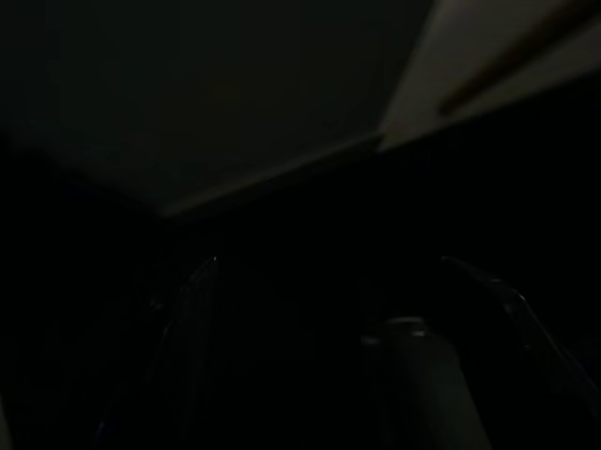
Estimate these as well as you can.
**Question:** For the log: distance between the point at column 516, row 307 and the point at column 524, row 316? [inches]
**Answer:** 0.1

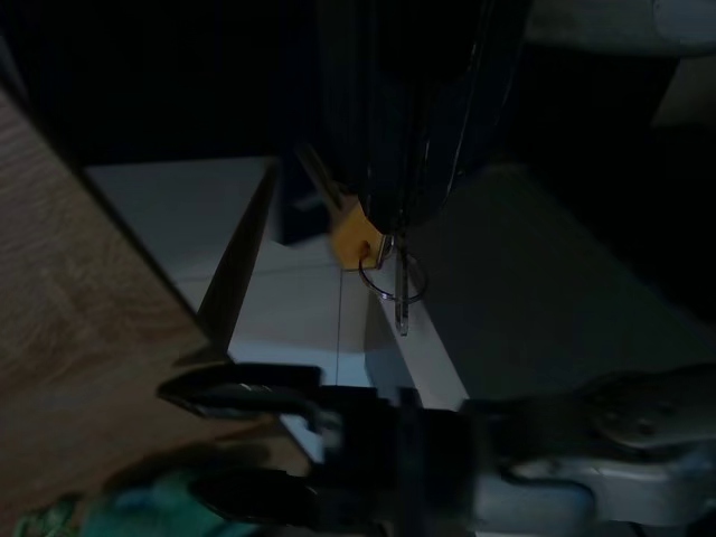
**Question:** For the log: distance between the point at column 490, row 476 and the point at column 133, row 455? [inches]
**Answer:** 8.1

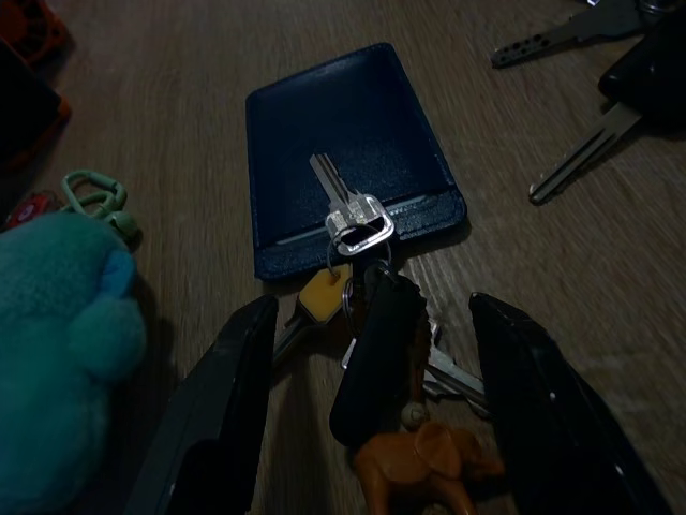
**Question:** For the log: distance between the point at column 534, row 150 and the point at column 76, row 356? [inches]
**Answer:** 5.9

